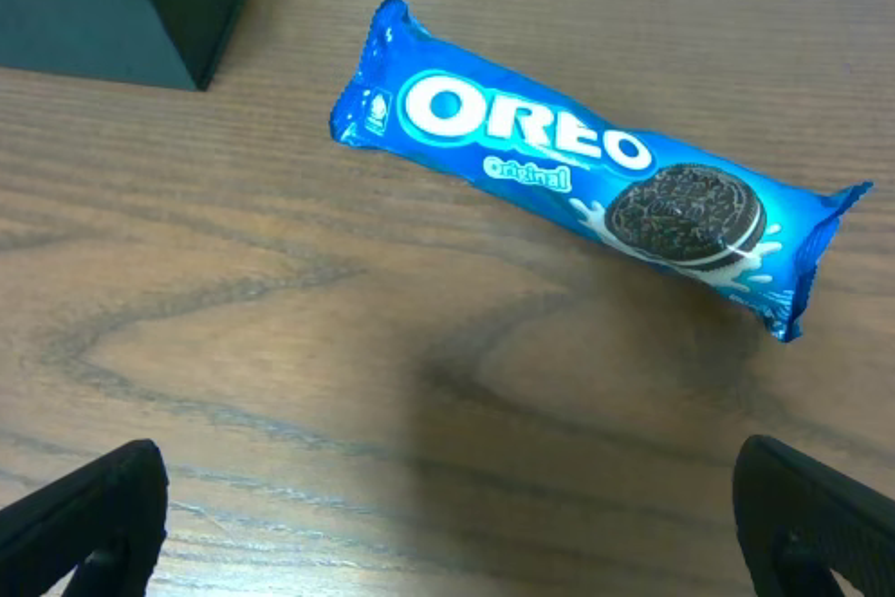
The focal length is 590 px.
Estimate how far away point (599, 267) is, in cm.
22.2
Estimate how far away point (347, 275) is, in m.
0.221
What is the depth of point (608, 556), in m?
0.183
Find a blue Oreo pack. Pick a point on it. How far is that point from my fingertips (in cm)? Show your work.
Where the fingertips would meet: pixel (439, 484), depth: about 9.5 cm
Blue Oreo pack: pixel (701, 217), depth: about 18.5 cm
Ahead = object depth - fingertip depth = 18.5 - 9.5 = 9.0 cm
Right of the fingertips: about 8.3 cm
Down from the fingertips: about -5.1 cm
Distance = sqrt(ahead^2 + right^2 + down^2) = sqrt(9.0^2 + 8.3^2 + (-5.1)^2) = 13.3 cm
